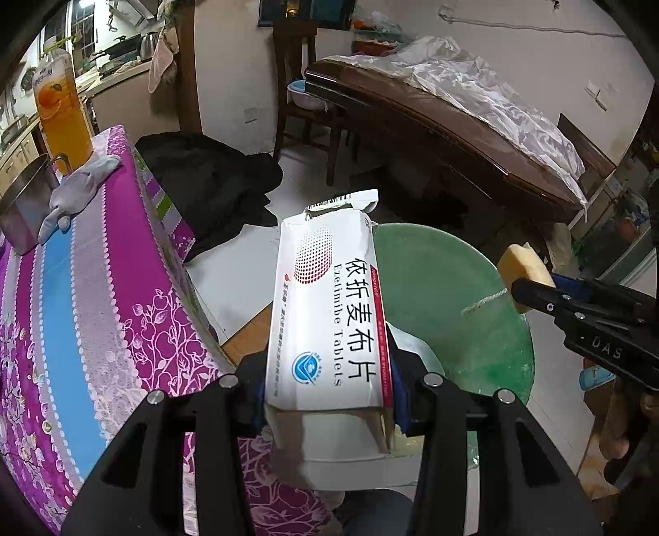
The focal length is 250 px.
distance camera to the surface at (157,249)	8.0 in
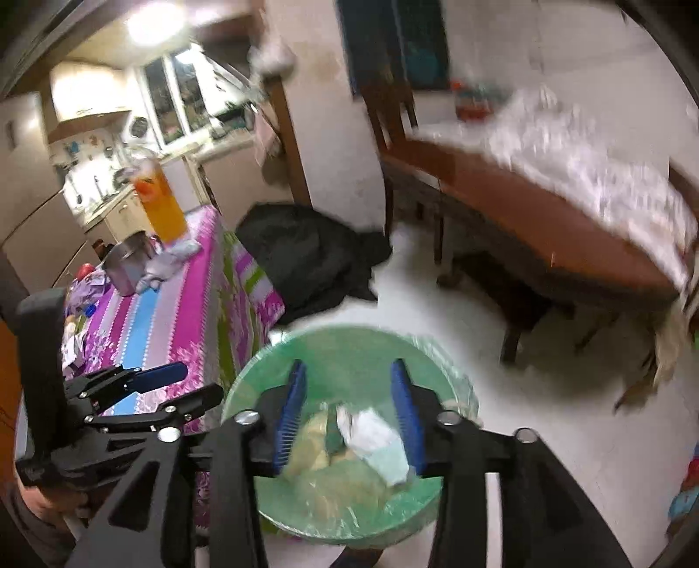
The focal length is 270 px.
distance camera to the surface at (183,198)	100.8 in
